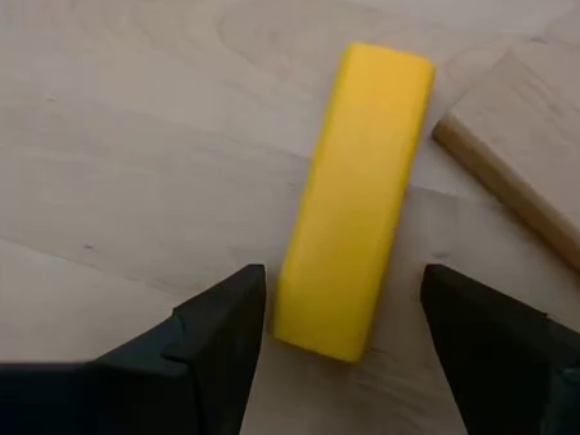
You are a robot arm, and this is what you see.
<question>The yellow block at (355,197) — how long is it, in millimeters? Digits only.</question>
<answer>73</answer>
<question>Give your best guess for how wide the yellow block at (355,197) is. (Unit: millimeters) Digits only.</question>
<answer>23</answer>
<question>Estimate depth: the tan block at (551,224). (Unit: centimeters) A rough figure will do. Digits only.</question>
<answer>9</answer>
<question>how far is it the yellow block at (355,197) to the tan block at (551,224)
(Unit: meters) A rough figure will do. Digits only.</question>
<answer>0.04</answer>
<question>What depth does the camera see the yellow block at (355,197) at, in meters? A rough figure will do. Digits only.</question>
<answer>0.09</answer>
